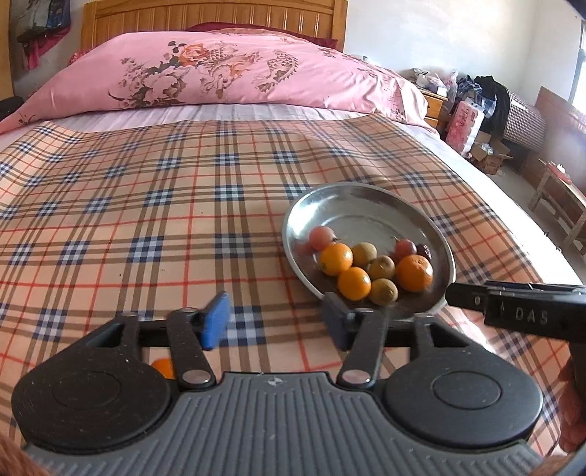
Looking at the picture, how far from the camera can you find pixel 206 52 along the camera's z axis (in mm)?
692

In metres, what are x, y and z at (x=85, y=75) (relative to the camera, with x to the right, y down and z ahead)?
(-0.593, -0.481, 0.570)

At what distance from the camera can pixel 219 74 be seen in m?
0.69

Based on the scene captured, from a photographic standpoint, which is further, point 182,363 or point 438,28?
point 438,28

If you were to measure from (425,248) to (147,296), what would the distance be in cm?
31.5

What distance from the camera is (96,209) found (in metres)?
0.32

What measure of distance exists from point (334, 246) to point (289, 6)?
197.3 cm

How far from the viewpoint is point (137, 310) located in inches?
8.77

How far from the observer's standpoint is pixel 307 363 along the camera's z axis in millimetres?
203

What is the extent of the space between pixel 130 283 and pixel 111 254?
53 mm

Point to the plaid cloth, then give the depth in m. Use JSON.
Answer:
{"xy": [128, 220], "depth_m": 0.312}

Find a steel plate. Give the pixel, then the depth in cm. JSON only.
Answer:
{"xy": [366, 216], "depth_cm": 35.5}

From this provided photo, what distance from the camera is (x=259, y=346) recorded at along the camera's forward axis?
21.2cm

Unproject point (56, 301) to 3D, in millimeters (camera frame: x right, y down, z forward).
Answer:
(-236, 74, 210)

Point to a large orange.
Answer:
(163,368)

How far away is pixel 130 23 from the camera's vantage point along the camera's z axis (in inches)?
50.12

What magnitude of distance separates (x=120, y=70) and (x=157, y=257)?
69.7 cm

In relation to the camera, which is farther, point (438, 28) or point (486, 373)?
point (438, 28)

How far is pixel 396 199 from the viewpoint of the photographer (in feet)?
1.16

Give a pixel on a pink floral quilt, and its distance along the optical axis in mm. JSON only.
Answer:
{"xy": [220, 70], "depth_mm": 695}

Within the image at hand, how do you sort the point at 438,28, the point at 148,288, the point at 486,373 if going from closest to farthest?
the point at 486,373 < the point at 148,288 < the point at 438,28
